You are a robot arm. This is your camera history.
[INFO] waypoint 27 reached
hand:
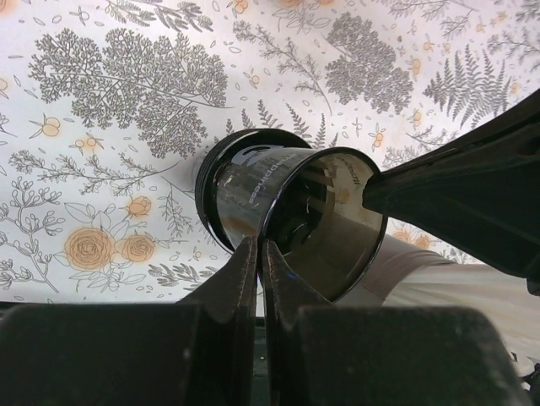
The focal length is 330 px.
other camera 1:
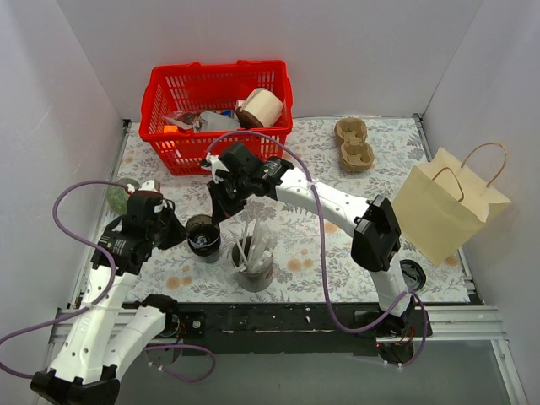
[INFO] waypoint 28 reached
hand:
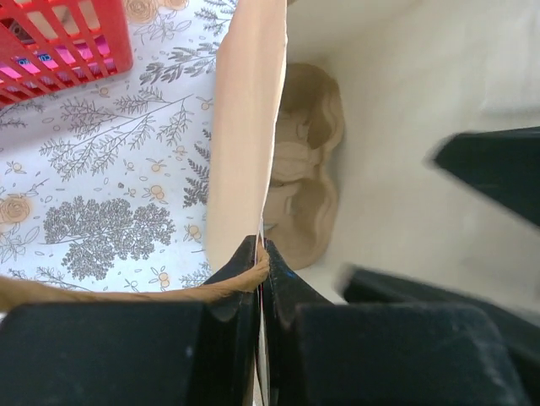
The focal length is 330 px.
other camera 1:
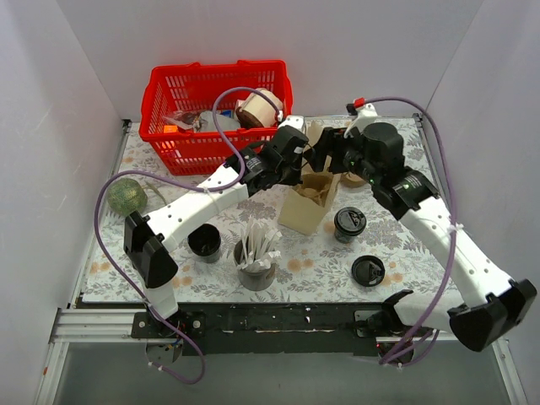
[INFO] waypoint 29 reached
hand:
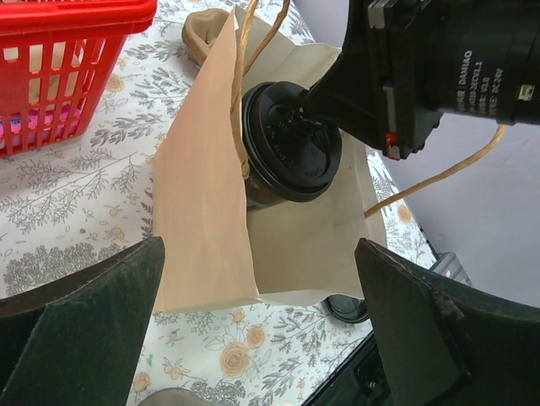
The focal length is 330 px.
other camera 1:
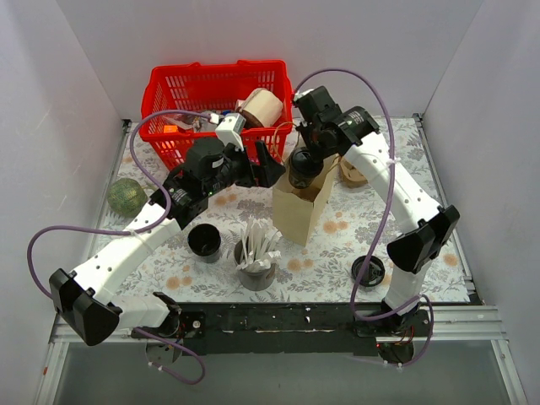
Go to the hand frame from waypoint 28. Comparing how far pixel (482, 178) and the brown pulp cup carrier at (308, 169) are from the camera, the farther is the brown pulp cup carrier at (308, 169).
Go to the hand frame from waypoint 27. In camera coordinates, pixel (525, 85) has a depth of 46.0 centimetres.
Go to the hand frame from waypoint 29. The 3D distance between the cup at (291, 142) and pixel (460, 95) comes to 10.7 centimetres.
